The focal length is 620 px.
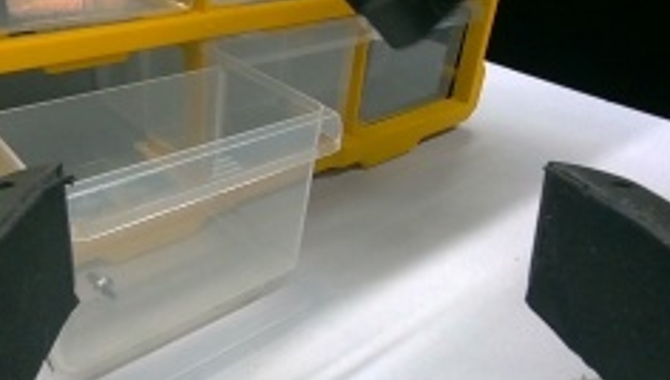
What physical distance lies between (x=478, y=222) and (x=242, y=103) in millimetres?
185

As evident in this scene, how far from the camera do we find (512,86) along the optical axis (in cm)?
63.0

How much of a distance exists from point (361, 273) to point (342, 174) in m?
0.106

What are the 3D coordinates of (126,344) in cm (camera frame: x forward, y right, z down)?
(24.4, -8.5, 6.3)

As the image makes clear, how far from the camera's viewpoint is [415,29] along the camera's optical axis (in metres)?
0.218

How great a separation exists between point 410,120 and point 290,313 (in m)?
0.196

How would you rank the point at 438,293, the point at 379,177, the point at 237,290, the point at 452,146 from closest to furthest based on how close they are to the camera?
the point at 237,290, the point at 438,293, the point at 379,177, the point at 452,146

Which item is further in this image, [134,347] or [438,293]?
[438,293]

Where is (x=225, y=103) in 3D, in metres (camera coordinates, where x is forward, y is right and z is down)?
(0.284, -0.052, -0.041)

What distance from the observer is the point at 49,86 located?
255 mm

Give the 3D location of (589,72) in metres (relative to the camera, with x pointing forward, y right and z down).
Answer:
(1.120, 0.434, -0.206)

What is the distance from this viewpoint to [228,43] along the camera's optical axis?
0.302 m

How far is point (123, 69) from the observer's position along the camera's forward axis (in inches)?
10.91

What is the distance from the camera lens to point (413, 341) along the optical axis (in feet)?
0.963

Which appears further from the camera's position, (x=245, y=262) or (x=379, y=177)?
(x=379, y=177)

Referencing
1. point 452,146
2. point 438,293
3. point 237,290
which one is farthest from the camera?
point 452,146

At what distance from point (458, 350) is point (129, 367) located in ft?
0.481

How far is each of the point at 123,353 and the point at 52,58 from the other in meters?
0.124

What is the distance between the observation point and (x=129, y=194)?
18.3 cm

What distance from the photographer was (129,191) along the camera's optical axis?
0.601ft

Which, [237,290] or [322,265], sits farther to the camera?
[322,265]

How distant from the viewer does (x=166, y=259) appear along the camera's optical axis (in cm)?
23.1

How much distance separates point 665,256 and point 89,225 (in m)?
0.148
